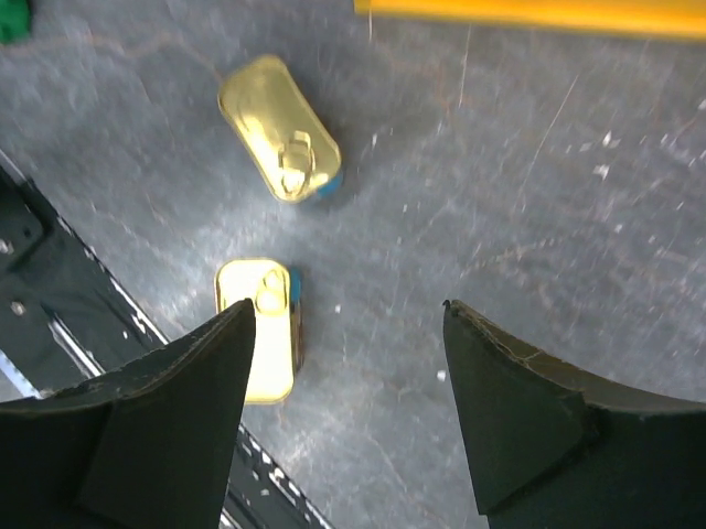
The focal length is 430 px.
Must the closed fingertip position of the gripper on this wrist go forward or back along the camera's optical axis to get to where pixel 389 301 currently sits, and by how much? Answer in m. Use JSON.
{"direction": "forward", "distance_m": 0.196}

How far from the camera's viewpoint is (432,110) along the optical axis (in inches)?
13.47

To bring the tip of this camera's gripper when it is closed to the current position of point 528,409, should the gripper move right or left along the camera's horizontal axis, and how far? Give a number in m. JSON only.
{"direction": "right", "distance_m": 0.034}

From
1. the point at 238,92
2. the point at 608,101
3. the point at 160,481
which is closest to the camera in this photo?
the point at 160,481

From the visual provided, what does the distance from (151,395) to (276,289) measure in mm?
228

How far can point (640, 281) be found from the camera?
33.2cm

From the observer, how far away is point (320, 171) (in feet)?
0.98

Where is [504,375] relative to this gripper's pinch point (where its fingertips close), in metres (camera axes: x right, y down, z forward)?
(0.034, 0.006, -0.058)

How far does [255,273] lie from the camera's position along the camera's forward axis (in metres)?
0.30

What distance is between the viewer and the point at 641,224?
33.2 cm

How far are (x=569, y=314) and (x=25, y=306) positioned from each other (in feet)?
1.48

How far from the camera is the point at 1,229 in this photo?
14.12 inches

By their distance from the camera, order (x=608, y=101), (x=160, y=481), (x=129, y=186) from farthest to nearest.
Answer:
(x=129, y=186)
(x=608, y=101)
(x=160, y=481)

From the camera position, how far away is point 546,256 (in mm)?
337

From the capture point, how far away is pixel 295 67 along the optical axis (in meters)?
0.35

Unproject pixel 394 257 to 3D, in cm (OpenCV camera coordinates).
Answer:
(3.3, -0.7, 34.5)

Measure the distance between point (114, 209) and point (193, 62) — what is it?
141 mm

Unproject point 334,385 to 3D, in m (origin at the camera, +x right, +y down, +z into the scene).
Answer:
(-0.015, 0.097, 0.350)

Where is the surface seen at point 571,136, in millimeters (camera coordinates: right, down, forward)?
(172, -102, 335)

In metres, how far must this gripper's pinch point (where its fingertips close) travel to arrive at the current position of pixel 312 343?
0.21

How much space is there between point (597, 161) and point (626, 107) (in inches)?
1.85

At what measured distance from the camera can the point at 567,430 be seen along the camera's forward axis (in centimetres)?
6.5

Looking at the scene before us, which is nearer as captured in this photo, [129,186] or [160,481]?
[160,481]

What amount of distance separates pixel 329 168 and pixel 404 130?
8.3 centimetres

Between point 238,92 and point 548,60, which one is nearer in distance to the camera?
point 238,92

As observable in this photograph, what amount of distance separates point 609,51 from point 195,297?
0.38m

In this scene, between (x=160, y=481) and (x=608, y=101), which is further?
(x=608, y=101)
